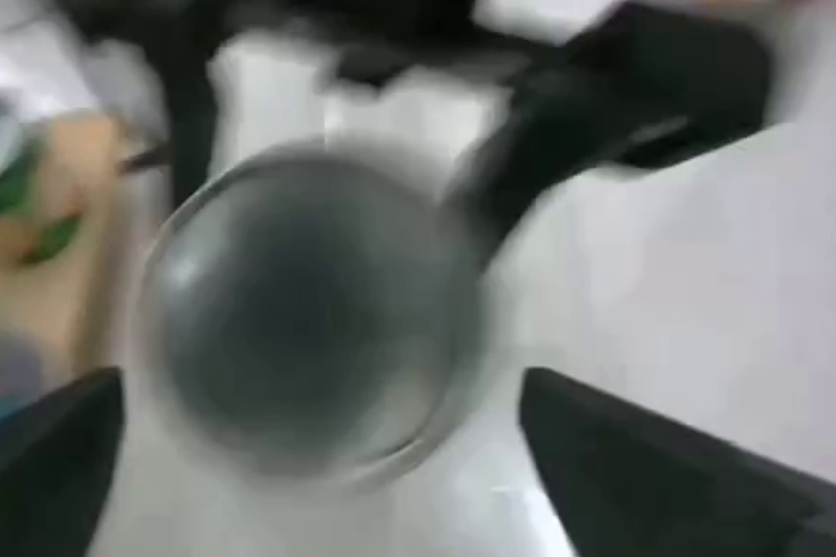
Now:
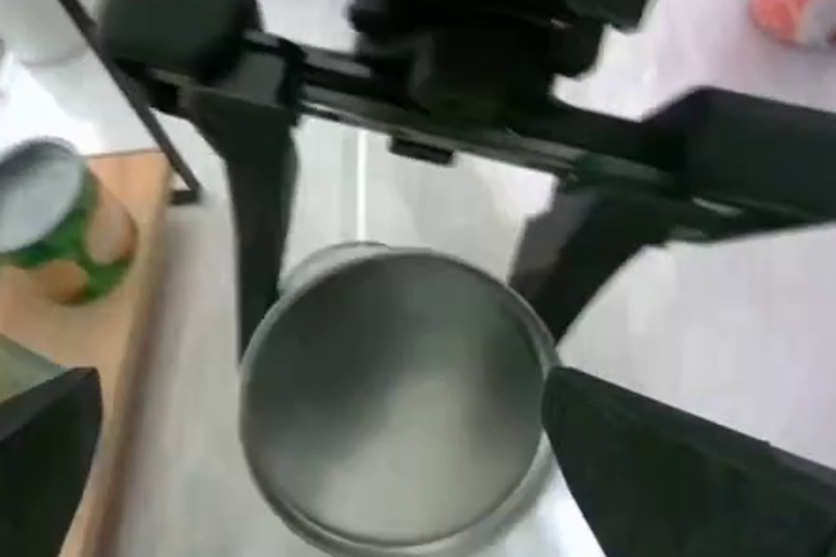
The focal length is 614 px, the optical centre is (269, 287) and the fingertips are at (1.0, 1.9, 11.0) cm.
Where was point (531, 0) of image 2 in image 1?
out of view
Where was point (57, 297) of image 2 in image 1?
[3, 258]
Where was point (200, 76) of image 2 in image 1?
out of view
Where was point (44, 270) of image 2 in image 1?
out of view
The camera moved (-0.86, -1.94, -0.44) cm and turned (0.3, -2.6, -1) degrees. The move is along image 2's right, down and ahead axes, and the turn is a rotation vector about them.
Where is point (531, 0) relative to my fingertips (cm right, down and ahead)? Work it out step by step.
Same point in image 1: out of view, so can't triangulate
Depth ≈ 13.3 cm
Right of the camera = (x - centre x) · depth / focal length = (531 - 269) · 13.3 / 614 = 5.7 cm
Down from the camera = (y - centre y) · depth / focal length = (0 - 287) · 13.3 / 614 = -6.2 cm
Offset = (right, down, depth) - fingertips = (5.7, -6.2, 13.3) - (1.0, 1.9, 11.0) = (4.7, -8.1, 2.3) cm
Between the fingers? no
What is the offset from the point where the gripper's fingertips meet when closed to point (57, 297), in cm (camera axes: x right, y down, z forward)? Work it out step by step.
Same point in image 1: (3, 258)
Lens distortion: small
Without the rotation = (3, 258) rotated by (-0.3, 2.6, 1) degrees = (36, 257)
Shift in y = 257 - 297 = -40 px
Pixels from centre = 257 - 287 = -30 px
Depth = (focal length · move down - pixels from centre · move ahead) / shift = (614 · (-1.94) - (-30) · (-0.44)) / (-40) = (-1191.16 - 13.2) / (-40) = -1204.36 / (-40) = 30.1 cm
Right of the camera = (x - centre x) · depth / focal length = (57 - 269) · 30.1 / 614 = -10.4 cm
Down from the camera = (y - centre y) · depth / focal length = (297 - 287) · 30.1 / 614 = 0.5 cm
Offset = (right, down, depth) - fingertips = (-10.4, 0.5, 30.1) - (1.0, 1.9, 11.0) = (-11.4, -1.4, 19.1) cm
Between the fingers? no
